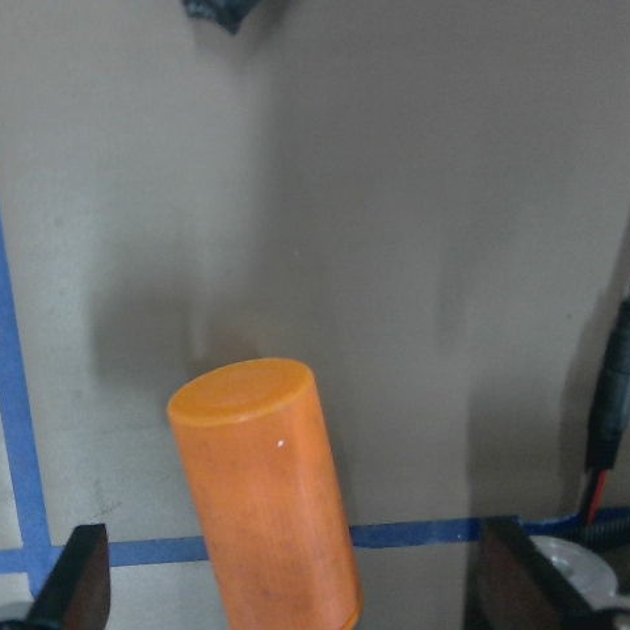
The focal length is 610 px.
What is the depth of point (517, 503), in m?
0.222
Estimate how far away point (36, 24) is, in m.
0.178
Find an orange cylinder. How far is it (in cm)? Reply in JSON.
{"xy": [247, 423], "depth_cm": 16.8}
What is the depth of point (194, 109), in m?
0.186
